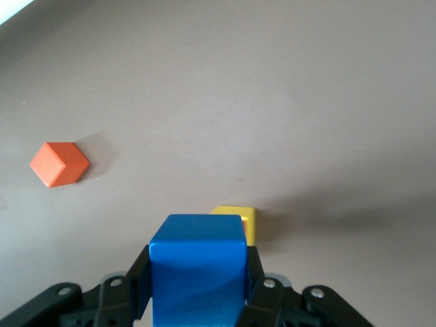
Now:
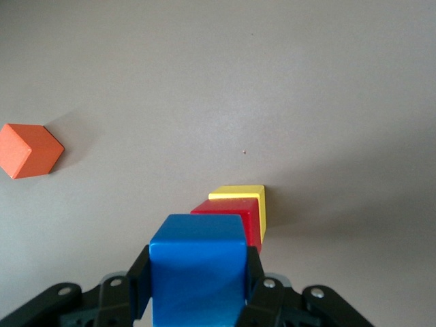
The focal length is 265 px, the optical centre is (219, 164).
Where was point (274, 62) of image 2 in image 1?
[268, 107]
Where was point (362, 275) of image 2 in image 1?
[330, 288]
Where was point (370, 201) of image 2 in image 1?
[339, 228]
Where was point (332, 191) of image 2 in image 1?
[309, 217]
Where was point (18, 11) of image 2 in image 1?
[58, 46]
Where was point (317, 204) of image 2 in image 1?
[296, 227]
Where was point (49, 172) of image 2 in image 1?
[76, 181]
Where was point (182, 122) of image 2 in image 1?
[190, 150]
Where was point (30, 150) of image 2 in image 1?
[64, 165]
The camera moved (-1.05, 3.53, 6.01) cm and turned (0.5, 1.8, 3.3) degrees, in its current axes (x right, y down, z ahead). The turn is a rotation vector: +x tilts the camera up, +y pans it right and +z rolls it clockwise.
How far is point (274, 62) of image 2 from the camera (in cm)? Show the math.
In image 1: (268, 107)
Lens distortion: small
With the camera's turn undone = (268, 107) rotated by (-0.5, -1.8, -3.3) degrees = (256, 107)
Disparity in y = 107 - 62 = 45 px
Pixels from centre = 107 - 164 = -57 px
Depth = (focal length * move down - pixels from centre * move ahead) / disparity = (265 * 3.53 - (-57) * 6.01) / 45 = (935.45 - (-342.57)) / 45 = 1278.02 / 45 = 28.4 cm
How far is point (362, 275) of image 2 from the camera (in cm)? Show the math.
In image 1: (330, 288)
Lens distortion: small
With the camera's turn undone = (330, 288) rotated by (-0.5, -1.8, -3.3) degrees = (328, 283)
Disparity in x = 328 - 362 = -34 px
Pixels from centre = 328 - 219 = 109 px
Depth = (focal length * move right - pixels from centre * move ahead) / disparity = (265 * (-1.05) - 109 * 6.01) / (-34) = (-278.25 - 655.09) / (-34) = -933.34 / (-34) = 27.5 cm
